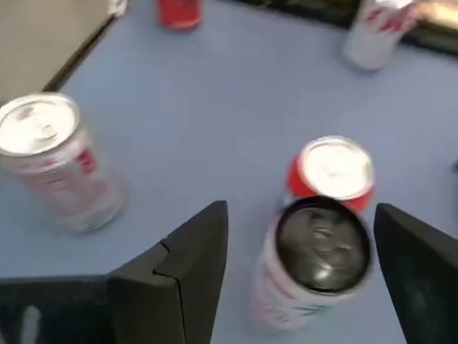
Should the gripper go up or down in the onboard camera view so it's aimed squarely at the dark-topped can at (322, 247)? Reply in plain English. To aim directly at the dark-topped can at (322, 247), the end effector must shift, in its own camera frame, down.
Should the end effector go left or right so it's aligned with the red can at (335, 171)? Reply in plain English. The side of the gripper that the red can at (335, 171) is on is the right.
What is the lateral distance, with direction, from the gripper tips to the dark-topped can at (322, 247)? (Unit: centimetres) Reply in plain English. To be in line with the dark-topped can at (322, 247), the fingertips should slide 1.5 cm to the right.
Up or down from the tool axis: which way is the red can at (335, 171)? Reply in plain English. For pointing at the red can at (335, 171), the required vertical shift in the gripper frame is down.
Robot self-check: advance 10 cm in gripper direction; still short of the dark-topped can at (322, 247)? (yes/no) No.
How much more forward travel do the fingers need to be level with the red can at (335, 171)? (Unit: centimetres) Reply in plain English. Along the tool axis, the red can at (335, 171) sits beyond the tool tip by 12.9 cm.
